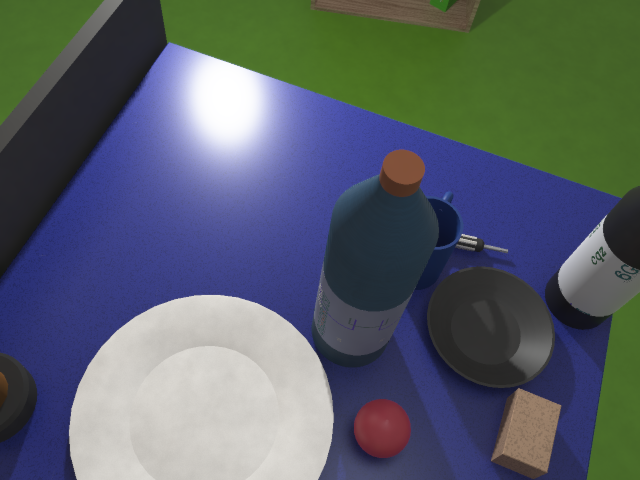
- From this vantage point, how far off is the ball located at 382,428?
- 618 mm
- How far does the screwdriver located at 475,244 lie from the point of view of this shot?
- 774 mm
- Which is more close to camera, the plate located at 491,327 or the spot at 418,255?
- The spot at 418,255
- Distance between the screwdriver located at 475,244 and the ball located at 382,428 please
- 266 mm
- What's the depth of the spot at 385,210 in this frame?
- 474 mm
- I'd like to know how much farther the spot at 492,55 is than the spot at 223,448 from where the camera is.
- 1539 mm
